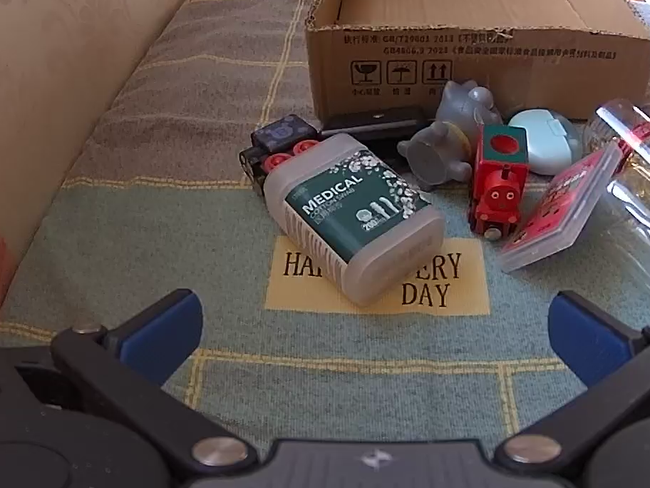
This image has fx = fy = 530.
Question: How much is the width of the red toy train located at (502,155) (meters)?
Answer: ~0.029 meters

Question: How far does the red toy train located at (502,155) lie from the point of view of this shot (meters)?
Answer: ~0.290 meters

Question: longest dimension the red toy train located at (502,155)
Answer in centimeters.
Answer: ~6.7 centimeters

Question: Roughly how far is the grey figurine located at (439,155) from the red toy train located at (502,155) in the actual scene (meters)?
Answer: ~0.039 meters

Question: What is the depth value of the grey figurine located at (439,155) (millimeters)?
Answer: ~310 millimeters

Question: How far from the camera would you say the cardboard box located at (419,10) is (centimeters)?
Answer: ~50.4 centimeters

